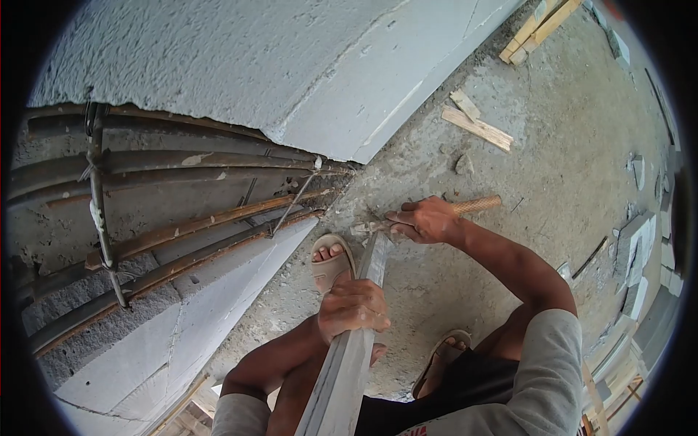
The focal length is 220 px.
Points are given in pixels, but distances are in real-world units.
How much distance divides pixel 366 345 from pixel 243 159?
8.34 inches

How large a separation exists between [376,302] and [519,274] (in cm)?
24.1

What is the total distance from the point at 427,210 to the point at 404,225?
0.187ft

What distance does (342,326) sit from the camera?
0.23 metres

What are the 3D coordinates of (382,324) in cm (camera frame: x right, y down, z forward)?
(4.0, 11.7, 23.6)

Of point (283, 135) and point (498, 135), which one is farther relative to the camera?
point (498, 135)

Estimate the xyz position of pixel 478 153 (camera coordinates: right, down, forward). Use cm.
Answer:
(30.7, -16.1, 44.0)

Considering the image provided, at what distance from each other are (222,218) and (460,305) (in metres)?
0.59

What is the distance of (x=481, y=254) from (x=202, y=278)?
0.41 meters

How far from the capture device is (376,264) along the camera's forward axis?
0.38 meters

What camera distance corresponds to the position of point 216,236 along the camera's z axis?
10.52 inches

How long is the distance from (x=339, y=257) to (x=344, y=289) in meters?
0.27

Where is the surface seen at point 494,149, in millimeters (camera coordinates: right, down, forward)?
(349, -173, 425)

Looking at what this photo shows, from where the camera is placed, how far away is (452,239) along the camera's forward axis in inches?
14.75

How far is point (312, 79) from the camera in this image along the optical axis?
0.10 metres

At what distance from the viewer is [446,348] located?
51.9cm

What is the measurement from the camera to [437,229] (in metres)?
0.39

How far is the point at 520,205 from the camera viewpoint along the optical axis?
43.1cm

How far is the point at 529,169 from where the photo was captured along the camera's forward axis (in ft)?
1.35

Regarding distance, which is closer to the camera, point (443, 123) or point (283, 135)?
point (283, 135)
